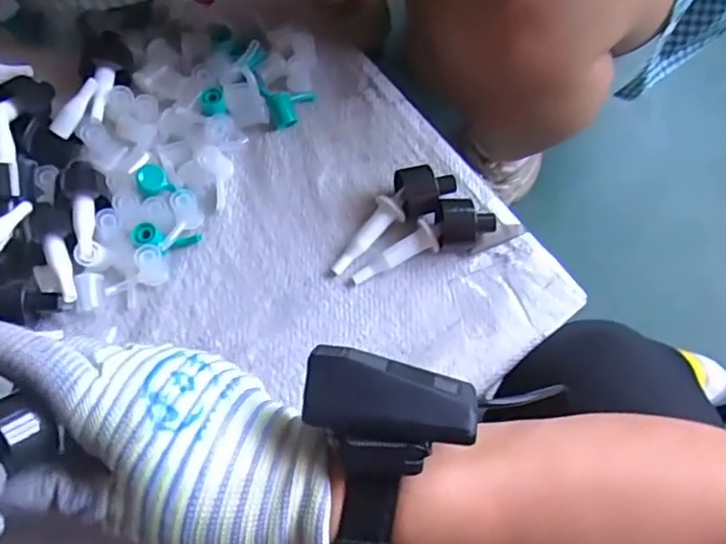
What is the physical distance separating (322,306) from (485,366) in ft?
0.341

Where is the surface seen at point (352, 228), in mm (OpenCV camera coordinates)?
(-7, -27, 387)

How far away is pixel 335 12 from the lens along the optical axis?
82.0 cm

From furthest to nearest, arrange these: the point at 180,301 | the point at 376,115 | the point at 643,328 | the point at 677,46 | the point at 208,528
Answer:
the point at 643,328 > the point at 677,46 > the point at 376,115 > the point at 180,301 > the point at 208,528

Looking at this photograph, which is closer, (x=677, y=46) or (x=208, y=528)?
(x=208, y=528)

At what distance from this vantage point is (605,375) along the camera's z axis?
0.391 m

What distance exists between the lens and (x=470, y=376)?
1.194ft

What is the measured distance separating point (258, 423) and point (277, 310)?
0.112m

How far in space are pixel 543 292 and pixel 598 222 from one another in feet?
2.336

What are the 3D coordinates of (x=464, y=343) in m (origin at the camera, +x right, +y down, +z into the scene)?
(0.061, 0.043, 0.368)

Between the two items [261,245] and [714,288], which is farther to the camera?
[714,288]

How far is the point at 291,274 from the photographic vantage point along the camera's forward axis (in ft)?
1.239

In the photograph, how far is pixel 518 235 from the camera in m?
0.391

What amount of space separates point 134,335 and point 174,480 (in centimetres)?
13.8

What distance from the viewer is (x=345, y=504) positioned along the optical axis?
255mm

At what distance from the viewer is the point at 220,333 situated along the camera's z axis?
0.364m

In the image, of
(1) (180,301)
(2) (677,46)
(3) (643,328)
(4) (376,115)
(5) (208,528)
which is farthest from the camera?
(3) (643,328)

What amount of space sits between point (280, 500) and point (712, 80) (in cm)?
92.2

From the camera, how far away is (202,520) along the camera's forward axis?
24.7 centimetres

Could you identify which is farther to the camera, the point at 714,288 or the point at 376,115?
the point at 714,288

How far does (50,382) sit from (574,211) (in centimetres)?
95.4

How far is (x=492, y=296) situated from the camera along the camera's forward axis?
1.242 ft

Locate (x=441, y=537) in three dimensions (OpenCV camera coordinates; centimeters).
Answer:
(3.2, 10.9, 25.2)
